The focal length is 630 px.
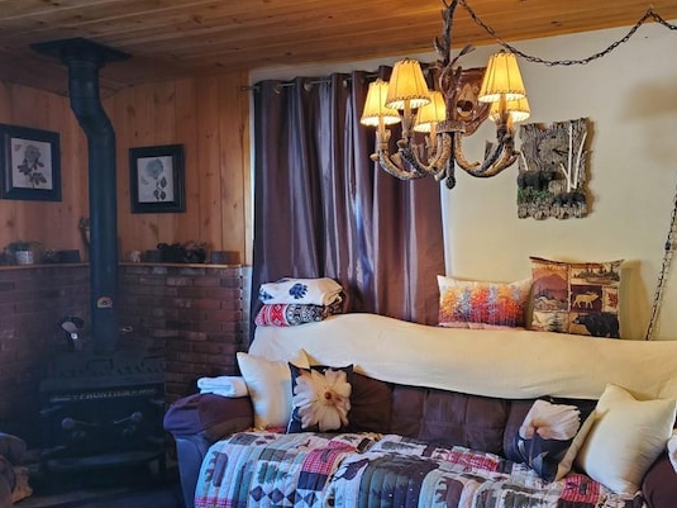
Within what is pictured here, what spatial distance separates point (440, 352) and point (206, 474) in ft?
3.96

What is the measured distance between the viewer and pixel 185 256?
4.01 m

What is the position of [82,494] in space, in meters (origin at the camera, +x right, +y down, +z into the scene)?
(-1.35, 1.27, 3.26)

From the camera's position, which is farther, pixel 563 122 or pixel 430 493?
pixel 563 122

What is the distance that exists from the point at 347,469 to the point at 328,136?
1.89m

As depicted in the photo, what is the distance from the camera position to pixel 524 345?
2.88m

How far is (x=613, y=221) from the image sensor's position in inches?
119

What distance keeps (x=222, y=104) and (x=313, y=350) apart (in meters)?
1.70

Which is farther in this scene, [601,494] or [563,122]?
[563,122]

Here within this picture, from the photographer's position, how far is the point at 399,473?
241 cm

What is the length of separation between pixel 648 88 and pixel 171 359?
3157 mm

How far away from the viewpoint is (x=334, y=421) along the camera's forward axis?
2921 mm

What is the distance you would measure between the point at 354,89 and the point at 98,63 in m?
1.39

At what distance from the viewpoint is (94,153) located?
3.49m

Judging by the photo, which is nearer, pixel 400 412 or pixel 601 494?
pixel 601 494

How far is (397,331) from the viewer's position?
3179 millimetres

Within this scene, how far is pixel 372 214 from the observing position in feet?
11.3

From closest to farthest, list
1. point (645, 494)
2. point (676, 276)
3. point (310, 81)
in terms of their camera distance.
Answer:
point (645, 494), point (676, 276), point (310, 81)

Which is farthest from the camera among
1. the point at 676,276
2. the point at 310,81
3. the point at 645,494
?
the point at 310,81

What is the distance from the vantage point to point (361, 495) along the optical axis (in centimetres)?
238

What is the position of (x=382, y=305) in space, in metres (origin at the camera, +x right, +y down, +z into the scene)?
(0.24, 0.29, 3.45)

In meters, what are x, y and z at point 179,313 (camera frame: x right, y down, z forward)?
(-1.04, 0.39, 4.05)

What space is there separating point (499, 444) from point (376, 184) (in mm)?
1454
